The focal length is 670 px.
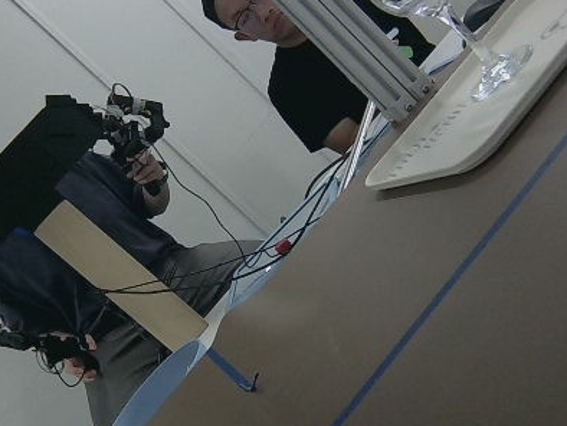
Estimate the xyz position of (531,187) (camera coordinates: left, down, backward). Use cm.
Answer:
(-16.1, -1.6, -45.1)

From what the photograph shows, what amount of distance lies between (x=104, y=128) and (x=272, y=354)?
0.923m

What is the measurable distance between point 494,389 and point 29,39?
2663mm

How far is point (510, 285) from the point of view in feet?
1.243

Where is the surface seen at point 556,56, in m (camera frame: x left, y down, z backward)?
(-0.214, -0.122, -0.553)

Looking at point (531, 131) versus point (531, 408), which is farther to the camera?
point (531, 131)

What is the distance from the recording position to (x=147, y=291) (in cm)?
135.6

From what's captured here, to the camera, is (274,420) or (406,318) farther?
(274,420)

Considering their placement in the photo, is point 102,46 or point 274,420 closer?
point 274,420

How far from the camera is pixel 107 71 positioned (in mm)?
2697

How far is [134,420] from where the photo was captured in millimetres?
921

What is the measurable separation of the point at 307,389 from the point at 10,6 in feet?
8.418

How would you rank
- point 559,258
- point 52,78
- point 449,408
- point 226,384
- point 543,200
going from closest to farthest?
point 449,408
point 559,258
point 543,200
point 226,384
point 52,78

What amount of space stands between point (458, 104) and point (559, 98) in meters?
0.199

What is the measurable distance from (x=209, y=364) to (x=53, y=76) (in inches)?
86.29

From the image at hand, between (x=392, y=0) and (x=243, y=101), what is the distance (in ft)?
7.345

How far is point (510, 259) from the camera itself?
39.9cm

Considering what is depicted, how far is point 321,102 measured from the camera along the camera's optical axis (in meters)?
1.861

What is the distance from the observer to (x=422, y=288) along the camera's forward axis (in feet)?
1.511

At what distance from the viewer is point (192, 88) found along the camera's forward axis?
9.158ft

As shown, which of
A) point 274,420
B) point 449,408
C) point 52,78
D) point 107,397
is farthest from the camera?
point 52,78

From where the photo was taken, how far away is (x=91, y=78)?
2677 millimetres

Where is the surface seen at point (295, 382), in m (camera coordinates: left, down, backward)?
(-0.009, 0.130, -0.509)
